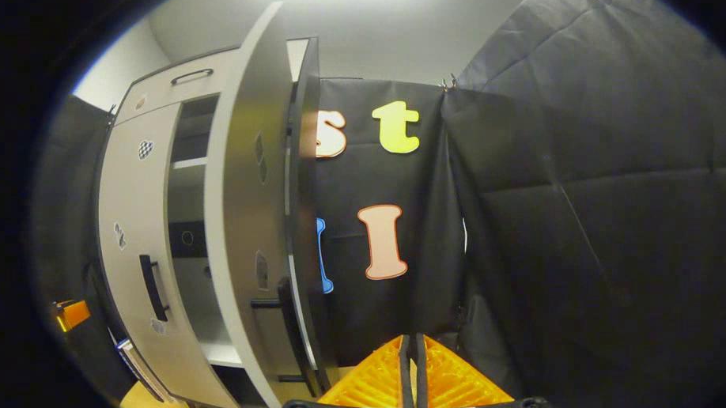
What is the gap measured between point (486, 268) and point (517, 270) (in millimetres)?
179

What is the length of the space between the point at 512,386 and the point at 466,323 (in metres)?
0.331

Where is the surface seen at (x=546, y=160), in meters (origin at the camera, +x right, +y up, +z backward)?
(0.364, 0.112, -0.411)

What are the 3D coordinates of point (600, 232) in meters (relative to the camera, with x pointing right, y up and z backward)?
(0.385, -0.042, -0.279)

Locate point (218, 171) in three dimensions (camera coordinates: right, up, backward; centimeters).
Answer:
(-9.3, 2.5, -14.3)

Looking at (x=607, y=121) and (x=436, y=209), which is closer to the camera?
(x=607, y=121)

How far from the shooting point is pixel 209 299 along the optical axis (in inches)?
21.92

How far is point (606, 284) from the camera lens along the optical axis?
0.829ft

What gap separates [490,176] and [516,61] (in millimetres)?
381

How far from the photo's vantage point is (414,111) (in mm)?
979

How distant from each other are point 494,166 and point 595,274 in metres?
0.419

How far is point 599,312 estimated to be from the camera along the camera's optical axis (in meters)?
0.258

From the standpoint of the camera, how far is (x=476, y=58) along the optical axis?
0.679 meters

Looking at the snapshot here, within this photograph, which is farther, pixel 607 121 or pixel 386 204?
pixel 386 204

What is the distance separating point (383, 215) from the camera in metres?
0.907

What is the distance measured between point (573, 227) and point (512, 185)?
0.716ft

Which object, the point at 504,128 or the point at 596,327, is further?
the point at 504,128

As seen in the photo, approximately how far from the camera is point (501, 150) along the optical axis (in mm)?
581

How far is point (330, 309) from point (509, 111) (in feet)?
3.003

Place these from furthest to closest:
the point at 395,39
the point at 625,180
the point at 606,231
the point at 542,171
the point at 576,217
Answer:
1. the point at 395,39
2. the point at 542,171
3. the point at 576,217
4. the point at 606,231
5. the point at 625,180

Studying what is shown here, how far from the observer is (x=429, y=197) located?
930 millimetres

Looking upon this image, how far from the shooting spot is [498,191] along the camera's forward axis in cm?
59.8

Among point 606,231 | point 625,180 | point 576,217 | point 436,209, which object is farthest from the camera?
point 436,209
